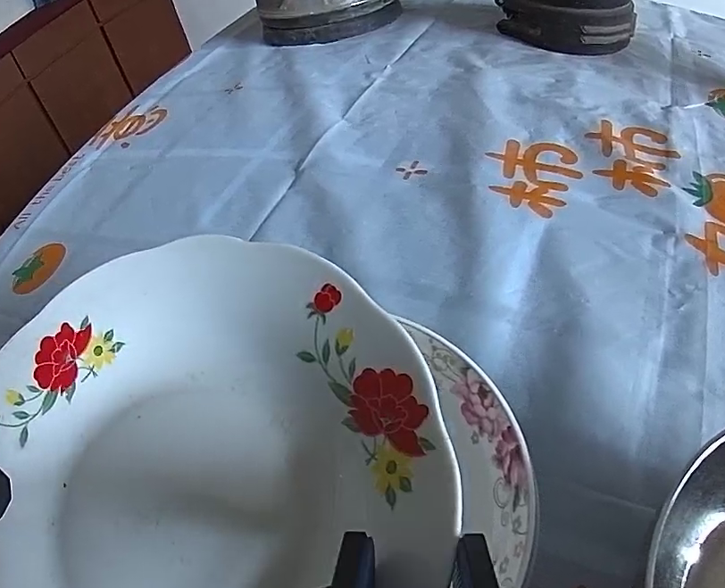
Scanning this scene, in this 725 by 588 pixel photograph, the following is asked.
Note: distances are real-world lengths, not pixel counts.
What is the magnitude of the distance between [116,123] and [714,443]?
58.5 cm

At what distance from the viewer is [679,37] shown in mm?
475

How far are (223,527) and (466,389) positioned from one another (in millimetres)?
102

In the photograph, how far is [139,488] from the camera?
0.160 metres

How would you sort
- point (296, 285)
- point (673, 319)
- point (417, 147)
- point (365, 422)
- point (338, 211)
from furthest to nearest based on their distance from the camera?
point (417, 147)
point (338, 211)
point (673, 319)
point (296, 285)
point (365, 422)

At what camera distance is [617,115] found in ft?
1.222

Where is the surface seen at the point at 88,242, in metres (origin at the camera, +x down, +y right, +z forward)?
(-0.049, -0.211, 0.389)

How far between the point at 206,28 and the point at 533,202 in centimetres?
243.7

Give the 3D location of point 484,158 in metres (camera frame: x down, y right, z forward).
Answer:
(-0.092, 0.078, 0.352)

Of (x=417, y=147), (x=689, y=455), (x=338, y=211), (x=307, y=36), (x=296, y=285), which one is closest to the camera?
(x=296, y=285)

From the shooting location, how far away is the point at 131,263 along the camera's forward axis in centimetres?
18.3

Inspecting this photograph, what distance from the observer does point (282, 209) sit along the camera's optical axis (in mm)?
355

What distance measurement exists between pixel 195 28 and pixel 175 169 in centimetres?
228.7

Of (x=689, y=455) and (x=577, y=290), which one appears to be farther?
(x=577, y=290)

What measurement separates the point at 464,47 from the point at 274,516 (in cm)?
46.6

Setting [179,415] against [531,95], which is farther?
[531,95]

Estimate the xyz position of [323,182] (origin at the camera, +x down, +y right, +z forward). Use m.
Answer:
(-0.076, -0.027, 0.366)

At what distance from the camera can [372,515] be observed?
129mm

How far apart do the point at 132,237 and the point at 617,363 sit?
32.7 centimetres

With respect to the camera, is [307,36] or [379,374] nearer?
[379,374]

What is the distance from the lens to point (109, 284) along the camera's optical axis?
183 mm

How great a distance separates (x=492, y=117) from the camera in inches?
15.25

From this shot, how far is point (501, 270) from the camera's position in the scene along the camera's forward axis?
285mm
